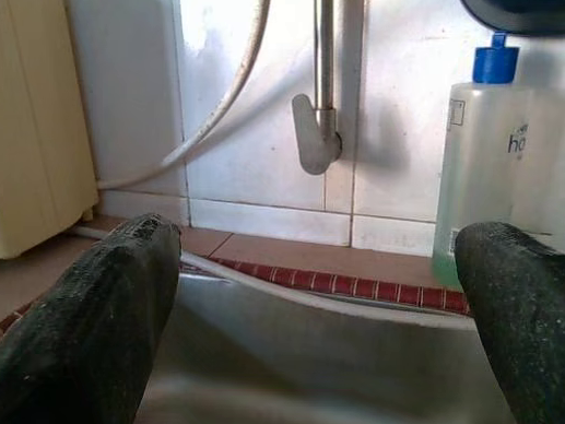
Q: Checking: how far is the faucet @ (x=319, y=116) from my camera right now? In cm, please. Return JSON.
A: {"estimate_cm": 39.4}
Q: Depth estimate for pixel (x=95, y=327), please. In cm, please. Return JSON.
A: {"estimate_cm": 6.2}
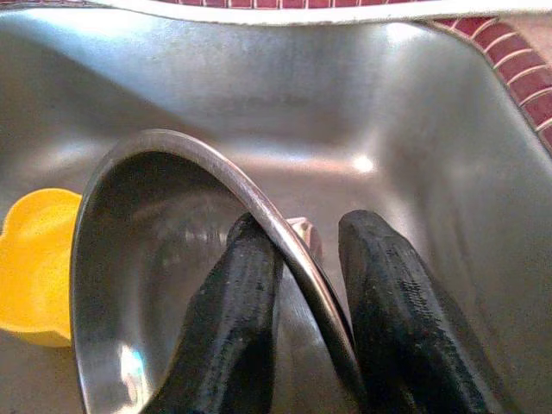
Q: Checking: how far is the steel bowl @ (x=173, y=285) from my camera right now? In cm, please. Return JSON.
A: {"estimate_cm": 16.3}
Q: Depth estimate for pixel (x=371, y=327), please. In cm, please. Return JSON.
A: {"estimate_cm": 6.5}
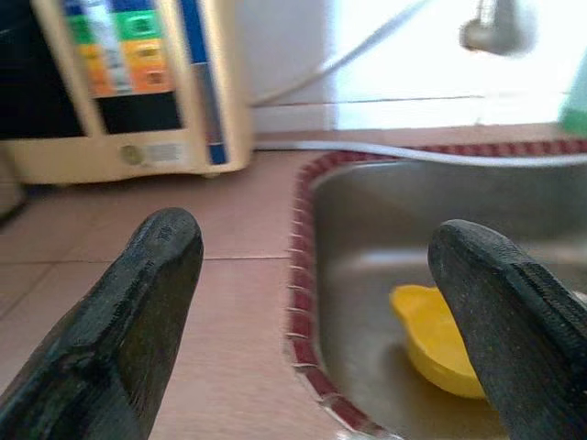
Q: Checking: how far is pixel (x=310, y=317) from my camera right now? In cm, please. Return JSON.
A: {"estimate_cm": 23.1}
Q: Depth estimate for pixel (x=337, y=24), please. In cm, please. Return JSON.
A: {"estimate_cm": 42.7}
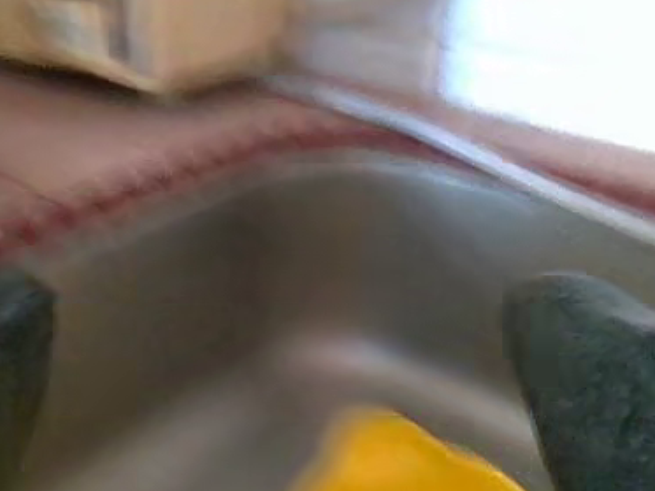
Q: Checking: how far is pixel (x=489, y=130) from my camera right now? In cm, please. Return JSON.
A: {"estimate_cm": 43.3}
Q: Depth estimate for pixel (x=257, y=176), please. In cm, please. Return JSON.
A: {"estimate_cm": 39.4}
